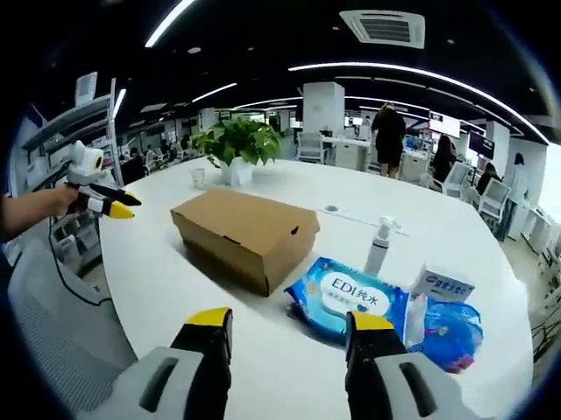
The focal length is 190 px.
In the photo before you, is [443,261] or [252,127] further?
[252,127]

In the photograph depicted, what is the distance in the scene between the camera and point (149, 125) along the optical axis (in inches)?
163.20

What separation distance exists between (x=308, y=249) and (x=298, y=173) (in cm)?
65.3

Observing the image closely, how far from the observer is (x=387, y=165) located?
7.946 ft

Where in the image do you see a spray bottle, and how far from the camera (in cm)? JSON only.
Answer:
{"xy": [378, 245], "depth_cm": 26.6}

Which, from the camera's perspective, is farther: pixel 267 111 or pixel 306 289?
pixel 267 111

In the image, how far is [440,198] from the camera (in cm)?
69.0

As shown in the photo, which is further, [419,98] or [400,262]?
[419,98]

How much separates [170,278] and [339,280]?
0.320m

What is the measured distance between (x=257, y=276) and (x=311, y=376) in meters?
0.166

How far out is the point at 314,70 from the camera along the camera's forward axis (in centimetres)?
371.4

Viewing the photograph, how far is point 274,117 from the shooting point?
17.420 feet

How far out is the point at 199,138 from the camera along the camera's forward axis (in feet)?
2.145

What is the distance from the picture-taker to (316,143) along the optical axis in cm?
315.5

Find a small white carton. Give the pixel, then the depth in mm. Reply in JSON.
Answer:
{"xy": [443, 284], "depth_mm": 219}

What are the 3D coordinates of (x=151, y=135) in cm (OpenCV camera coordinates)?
(-453.1, -297.7, 432.5)

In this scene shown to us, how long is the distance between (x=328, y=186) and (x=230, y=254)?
0.576 meters

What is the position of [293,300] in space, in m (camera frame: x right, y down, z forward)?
(0.008, 0.121, 0.280)

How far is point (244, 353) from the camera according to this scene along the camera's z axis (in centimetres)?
19.9
